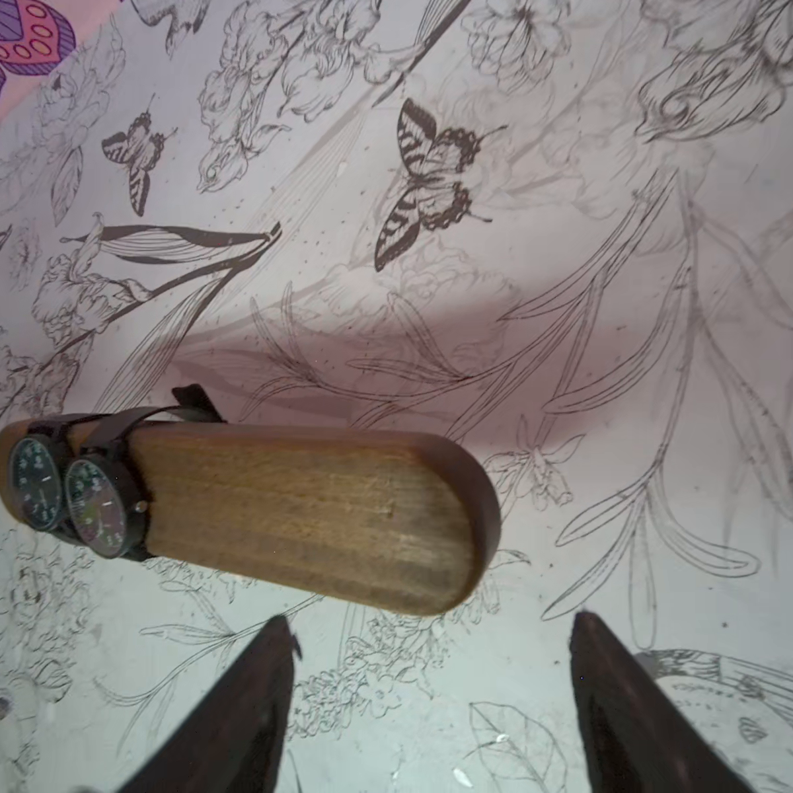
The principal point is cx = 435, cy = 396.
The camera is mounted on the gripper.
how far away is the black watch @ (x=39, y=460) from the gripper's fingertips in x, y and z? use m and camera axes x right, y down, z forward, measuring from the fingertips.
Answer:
(-0.170, -0.022, 0.098)
